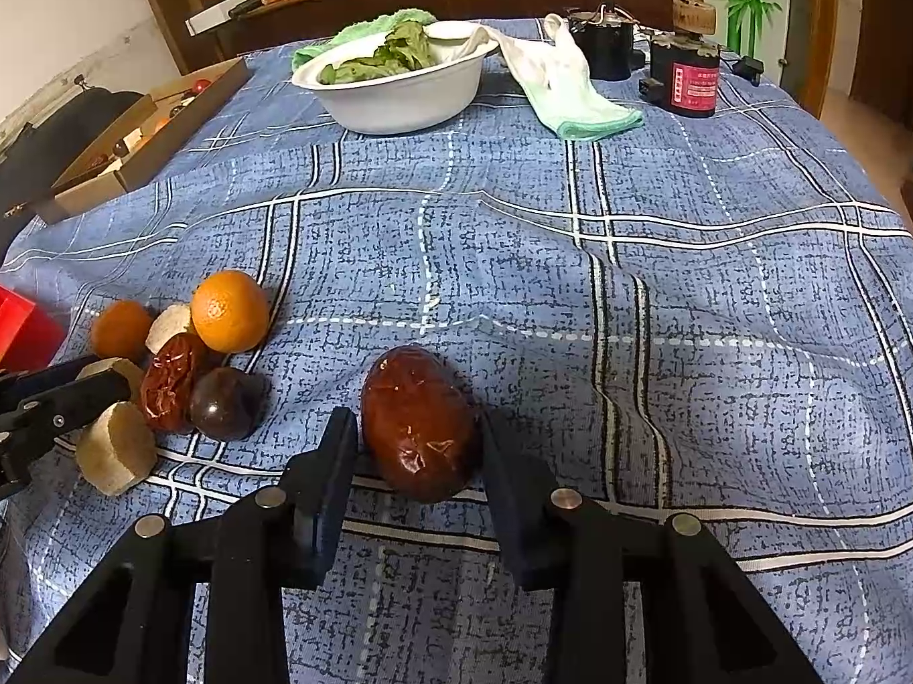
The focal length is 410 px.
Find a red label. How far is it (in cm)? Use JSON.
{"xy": [684, 72], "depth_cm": 20.9}
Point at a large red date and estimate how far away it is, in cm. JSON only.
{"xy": [420, 420], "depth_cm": 10.4}
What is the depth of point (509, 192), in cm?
20.3
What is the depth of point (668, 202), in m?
0.176
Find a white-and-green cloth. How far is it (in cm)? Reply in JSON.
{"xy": [560, 86], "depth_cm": 23.4}
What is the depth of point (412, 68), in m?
0.256
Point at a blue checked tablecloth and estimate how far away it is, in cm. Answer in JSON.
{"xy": [554, 266], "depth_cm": 14.2}
